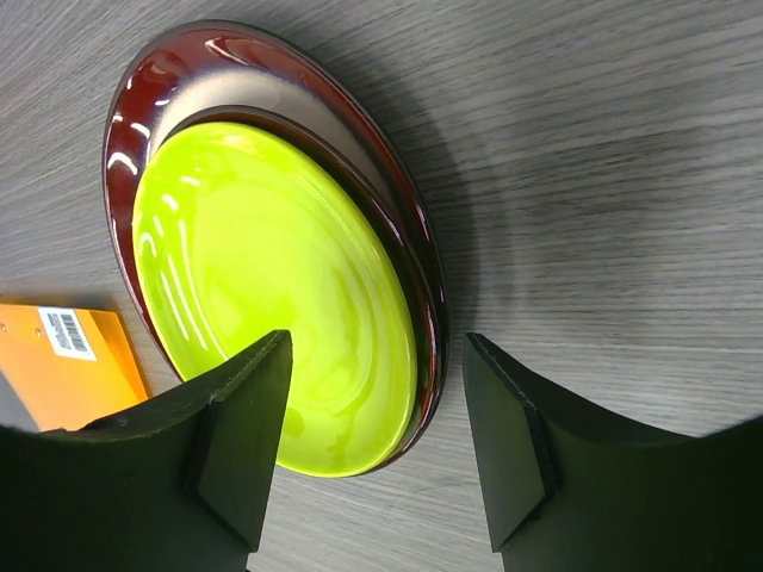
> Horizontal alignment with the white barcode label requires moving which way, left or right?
left
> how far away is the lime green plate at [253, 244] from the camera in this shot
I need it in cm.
18.1
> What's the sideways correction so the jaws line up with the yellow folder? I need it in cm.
left: 25.5
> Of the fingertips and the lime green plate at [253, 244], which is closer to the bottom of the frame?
the fingertips
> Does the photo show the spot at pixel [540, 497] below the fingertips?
yes
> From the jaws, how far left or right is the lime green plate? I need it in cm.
left: 4.8
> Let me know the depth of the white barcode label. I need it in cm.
35.0
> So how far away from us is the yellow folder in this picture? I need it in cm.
37.6
